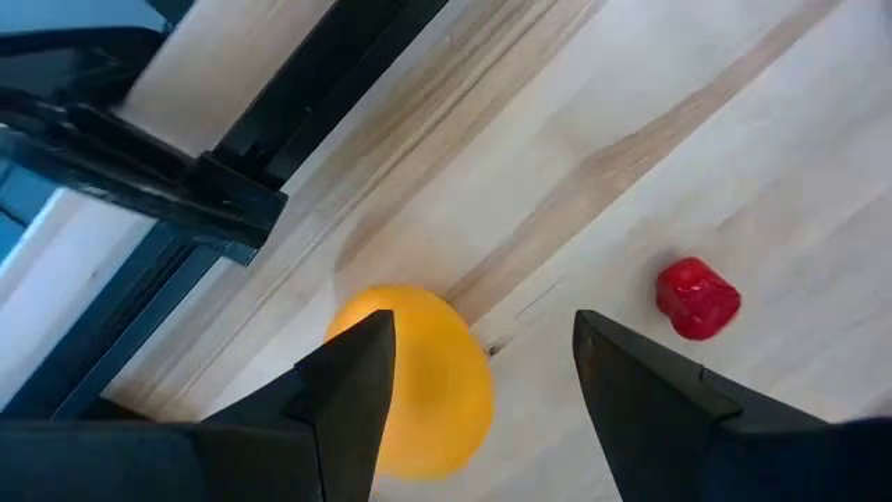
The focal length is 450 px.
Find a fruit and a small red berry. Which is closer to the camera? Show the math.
Fruit: at (417, 377), depth ≈ 14.2 cm
Small red berry: at (697, 296), depth ≈ 16.7 cm
Compare the depths: 14.2 < 16.7
Closer to the camera: fruit
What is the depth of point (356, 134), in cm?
13.9
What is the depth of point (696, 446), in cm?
6.2
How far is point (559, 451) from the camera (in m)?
0.221
